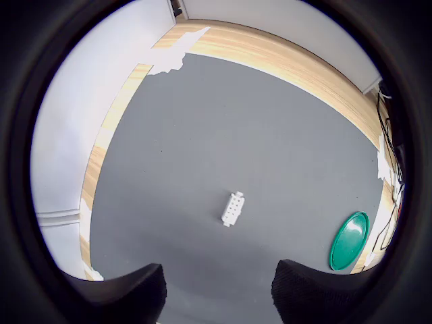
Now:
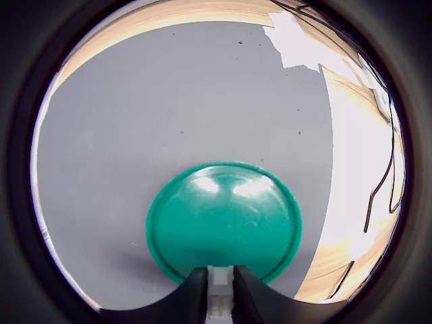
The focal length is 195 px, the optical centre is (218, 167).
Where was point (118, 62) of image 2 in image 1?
[338, 134]
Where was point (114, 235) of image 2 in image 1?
[312, 243]
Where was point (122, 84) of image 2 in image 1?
[342, 157]
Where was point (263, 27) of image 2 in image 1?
[377, 151]
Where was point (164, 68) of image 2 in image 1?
[357, 162]
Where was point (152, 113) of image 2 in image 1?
[352, 184]
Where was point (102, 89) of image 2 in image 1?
[331, 149]
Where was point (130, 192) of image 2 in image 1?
[335, 219]
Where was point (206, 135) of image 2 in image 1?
[360, 201]
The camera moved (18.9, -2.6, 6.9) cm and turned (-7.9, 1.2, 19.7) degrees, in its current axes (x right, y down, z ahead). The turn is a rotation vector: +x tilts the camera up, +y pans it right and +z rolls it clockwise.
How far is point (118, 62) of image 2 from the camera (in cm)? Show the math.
In image 1: (338, 134)
Lens distortion: too large to triangulate
Depth by eye ≈ 9.7 cm
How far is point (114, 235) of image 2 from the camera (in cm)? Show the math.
In image 1: (312, 243)
Lens distortion: too large to triangulate
Depth by eye ≈ 10.3 cm
